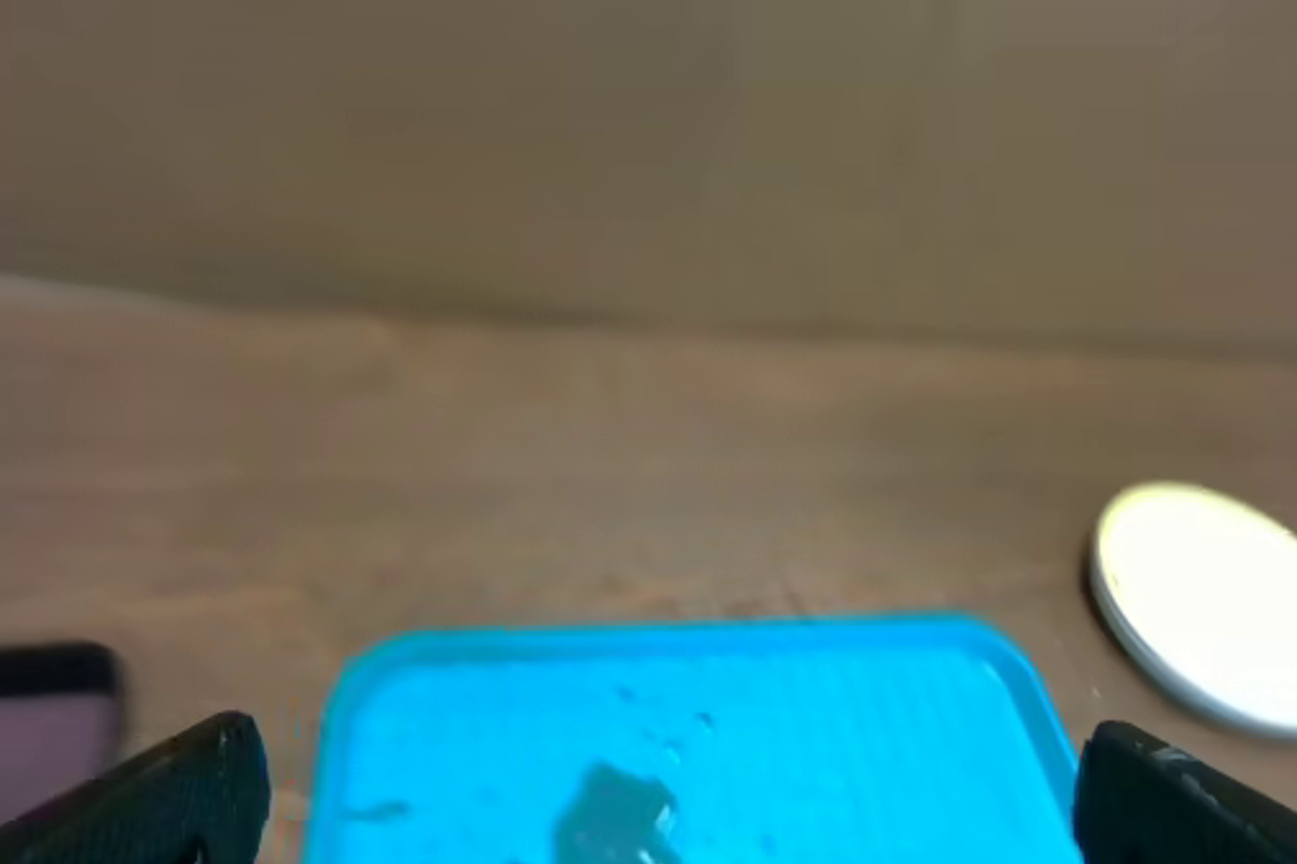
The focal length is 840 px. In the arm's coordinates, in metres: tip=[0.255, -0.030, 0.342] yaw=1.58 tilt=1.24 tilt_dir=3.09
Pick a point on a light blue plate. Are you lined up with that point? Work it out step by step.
Light blue plate: pixel (849, 739)
Spot straight below the gripper: below the picture
Gap right in the picture ~ 0.164 m
Gap up in the picture ~ 0.177 m
Picture right, in the arm's axes = (cos(yaw), sin(yaw)) = (cos(1.58), sin(1.58)) = (-0.009, 1.000)
Picture up, in the arm's axes = (-sin(yaw), cos(yaw)) = (-1.000, -0.009)
Move = gap right * picture right + gap up * picture up = 0.164 * (-0.009, 1.000) + 0.177 * (-1.000, -0.009) = (-0.178, 0.162) m
Target = tip + move = (0.255, -0.030) + (-0.178, 0.162) = (0.077, 0.132) m
Distance to move = sqrt((-0.178)**2 + 0.162**2) = 0.241 m
Lined up (within 0.02 m)? 0.241 >= 0.02, so no
